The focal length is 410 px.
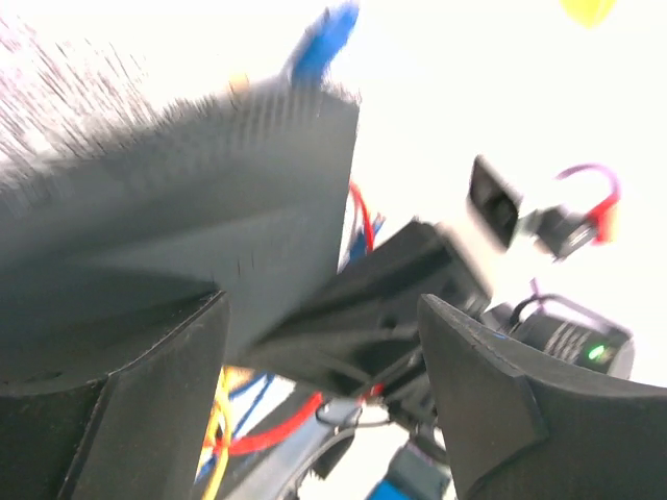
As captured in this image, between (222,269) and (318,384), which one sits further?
(318,384)

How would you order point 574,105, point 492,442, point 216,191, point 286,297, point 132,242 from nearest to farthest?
point 492,442 → point 132,242 → point 216,191 → point 286,297 → point 574,105

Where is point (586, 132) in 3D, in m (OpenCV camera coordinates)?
(0.366, -0.170, 0.566)

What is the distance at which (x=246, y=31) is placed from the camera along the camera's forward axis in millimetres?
138

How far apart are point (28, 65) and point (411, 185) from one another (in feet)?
1.034

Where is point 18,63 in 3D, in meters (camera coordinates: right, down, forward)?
(-0.070, -0.044, 0.093)

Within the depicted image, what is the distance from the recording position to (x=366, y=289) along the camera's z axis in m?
0.216

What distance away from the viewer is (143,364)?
8.3cm

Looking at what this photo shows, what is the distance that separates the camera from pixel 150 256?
118 mm

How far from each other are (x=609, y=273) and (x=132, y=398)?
0.704 m

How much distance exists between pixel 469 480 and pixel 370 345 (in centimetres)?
11.8

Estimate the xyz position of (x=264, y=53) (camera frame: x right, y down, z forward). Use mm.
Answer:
(-22, -74, 149)

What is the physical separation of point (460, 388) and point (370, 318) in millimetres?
100

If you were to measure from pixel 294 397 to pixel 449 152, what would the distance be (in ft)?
1.010

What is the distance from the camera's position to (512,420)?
7.5 cm

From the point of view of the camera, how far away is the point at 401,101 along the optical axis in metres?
0.264

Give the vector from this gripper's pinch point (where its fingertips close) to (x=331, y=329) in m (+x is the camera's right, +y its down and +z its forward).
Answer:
(0.005, 0.019, 0.052)

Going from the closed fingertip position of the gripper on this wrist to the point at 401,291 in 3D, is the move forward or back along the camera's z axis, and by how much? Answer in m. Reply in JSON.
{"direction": "forward", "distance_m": 0.061}

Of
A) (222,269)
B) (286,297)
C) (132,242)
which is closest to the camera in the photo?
(132,242)

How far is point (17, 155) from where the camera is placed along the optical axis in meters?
0.102

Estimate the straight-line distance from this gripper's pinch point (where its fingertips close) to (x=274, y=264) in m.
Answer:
0.041

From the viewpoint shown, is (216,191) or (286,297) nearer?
(216,191)

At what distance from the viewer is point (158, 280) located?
125 millimetres

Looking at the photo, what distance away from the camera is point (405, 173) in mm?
344

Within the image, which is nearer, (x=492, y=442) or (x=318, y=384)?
(x=492, y=442)

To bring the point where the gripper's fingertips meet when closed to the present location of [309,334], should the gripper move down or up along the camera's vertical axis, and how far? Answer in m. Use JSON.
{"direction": "down", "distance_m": 0.022}

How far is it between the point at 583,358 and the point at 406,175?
19.2cm
